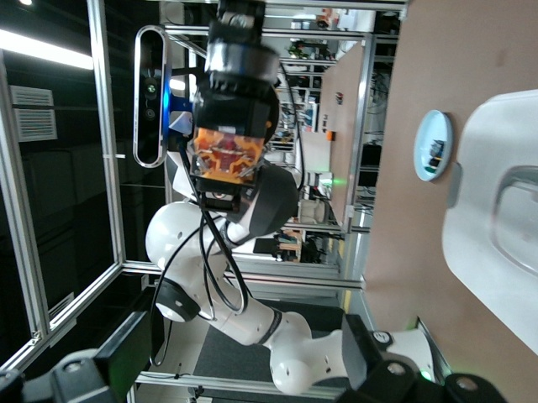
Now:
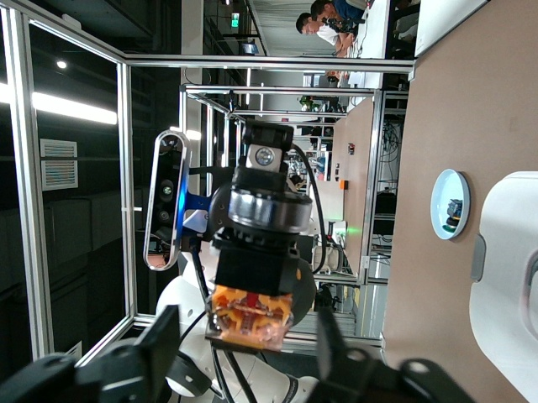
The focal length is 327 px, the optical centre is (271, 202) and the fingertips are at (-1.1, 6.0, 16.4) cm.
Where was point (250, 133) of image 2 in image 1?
[225, 7]
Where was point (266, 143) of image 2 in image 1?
[239, 12]
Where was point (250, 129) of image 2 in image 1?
[225, 3]
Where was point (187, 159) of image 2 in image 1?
[169, 61]
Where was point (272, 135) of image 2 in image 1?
[246, 8]
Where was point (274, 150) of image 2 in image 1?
[247, 17]
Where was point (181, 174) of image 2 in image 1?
[163, 70]
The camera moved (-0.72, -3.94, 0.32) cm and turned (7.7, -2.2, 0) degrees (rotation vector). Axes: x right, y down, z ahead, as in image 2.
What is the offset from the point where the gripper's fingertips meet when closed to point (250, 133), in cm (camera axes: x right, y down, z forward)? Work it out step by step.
In image 1: (225, 7)
Lens distortion: small
Without the rotation = (225, 7) rotated by (-7.7, 2.2, 0) degrees = (240, 63)
Parallax in y = 63 − 133 = -70 px
Pixels from centre = 63 − 202 = -139 px
Depth = (focal length × move down − pixels from centre × move ahead) / parallax = (327 × (-3.94) − (-139) × 0.32) / (-70) = (-1288.38 − (-44.48)) / (-70) = -1243.9 / (-70) = 17.8 cm
Right of the camera = (x − centre x) × depth / focal length = (250 − 271) × 17.8 / 327 = -1.1 cm
Down from the camera = (y − centre y) × depth / focal length = (133 − 202) × 17.8 / 327 = -3.8 cm
From the fingertips = (right, down, depth) − fingertips = (-1.1, -3.8, 17.8) − (-1.1, 6.0, 16.4) = (0.0, -9.8, 1.4) cm
If I closed now, would that point be between the fingertips? no
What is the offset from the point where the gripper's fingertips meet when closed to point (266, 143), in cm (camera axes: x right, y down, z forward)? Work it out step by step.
In image 1: (239, 12)
Lens distortion: small
Without the rotation = (239, 12) rotated by (-7.7, 2.2, 0) degrees = (253, 67)
Parallax in y = 67 − 143 = -76 px
Pixels from centre = 67 − 202 = -135 px
Depth = (focal length × move down − pixels from centre × move ahead) / parallax = (327 × (-3.94) − (-135) × 0.32) / (-76) = (-1288.38 − (-43.2)) / (-76) = -1245.18 / (-76) = 16.4 cm
Right of the camera = (x − centre x) × depth / focal length = (266 − 271) × 16.4 / 327 = -0.3 cm
Down from the camera = (y − centre y) × depth / focal length = (143 − 202) × 16.4 / 327 = -3.0 cm
From the fingertips = (right, down, depth) − fingertips = (-0.3, -3.0, 16.4) − (-1.1, 6.0, 16.4) = (0.8, -9.0, 0.0) cm
If I closed now, would that point be between the fingertips? no
